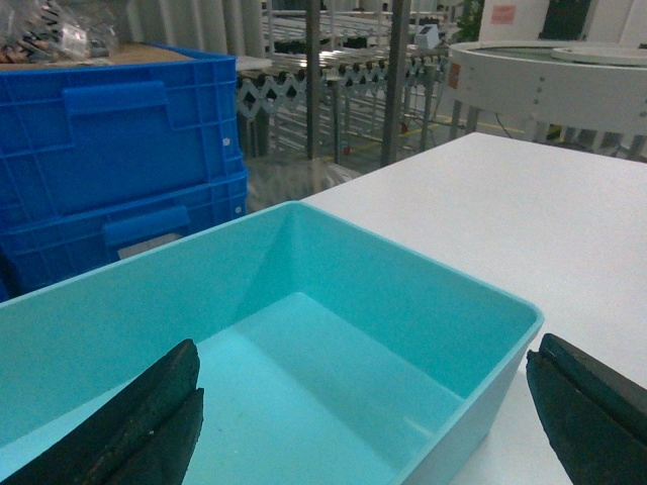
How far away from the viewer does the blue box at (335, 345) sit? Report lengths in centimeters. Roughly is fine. About 36 centimeters.
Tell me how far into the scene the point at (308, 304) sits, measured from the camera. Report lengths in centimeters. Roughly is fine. Approximately 40 centimeters.
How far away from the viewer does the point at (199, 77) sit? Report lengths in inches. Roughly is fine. 20 inches from the camera.
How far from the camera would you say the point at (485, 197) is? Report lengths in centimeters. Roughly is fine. Roughly 66 centimeters from the viewpoint.
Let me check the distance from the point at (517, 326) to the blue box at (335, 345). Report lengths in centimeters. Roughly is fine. My estimate is 16 centimeters.
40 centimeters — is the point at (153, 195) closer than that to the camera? no
